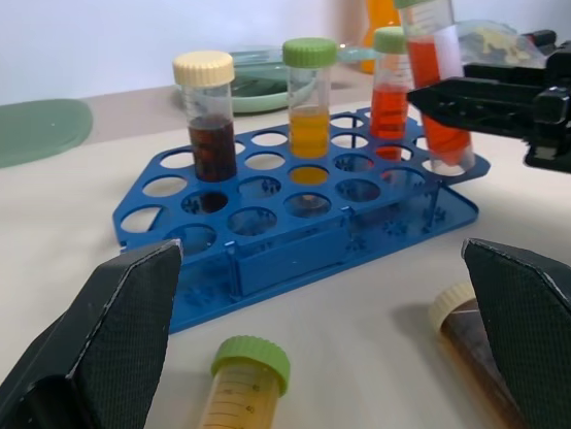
- the green cap at pixel (390, 40) to the spot at pixel (335, 403) dist: 22.0 centimeters
- range offset the spot at pixel (152, 188) behind the spot at pixel (267, 272): 6.1 centimeters
